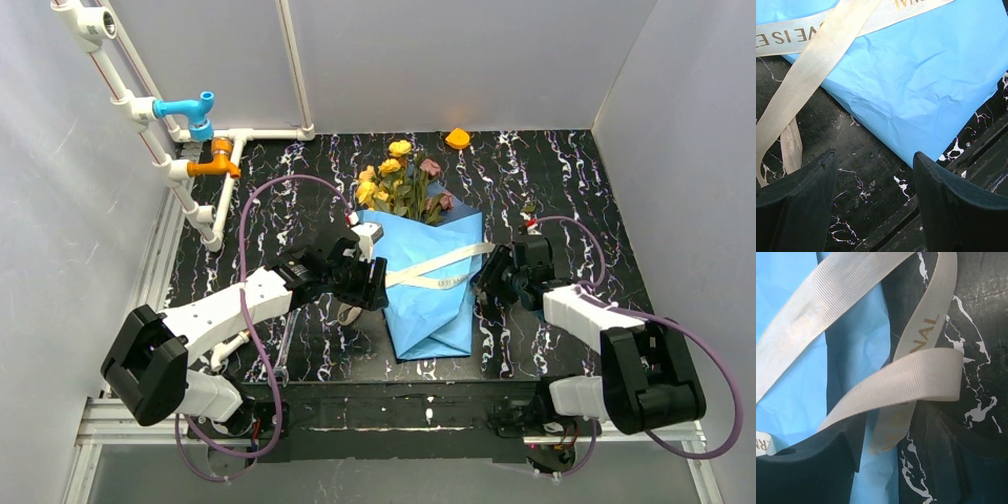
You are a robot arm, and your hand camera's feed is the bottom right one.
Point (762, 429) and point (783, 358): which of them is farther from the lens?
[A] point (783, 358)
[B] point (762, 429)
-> [B] point (762, 429)
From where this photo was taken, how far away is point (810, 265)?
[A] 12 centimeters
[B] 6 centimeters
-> [A] 12 centimeters
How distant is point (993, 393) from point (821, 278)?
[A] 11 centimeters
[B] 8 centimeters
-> [A] 11 centimeters
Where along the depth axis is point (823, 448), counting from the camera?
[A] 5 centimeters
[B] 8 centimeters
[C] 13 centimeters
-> [B] 8 centimeters
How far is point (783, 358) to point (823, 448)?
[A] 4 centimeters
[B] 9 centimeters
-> [B] 9 centimeters
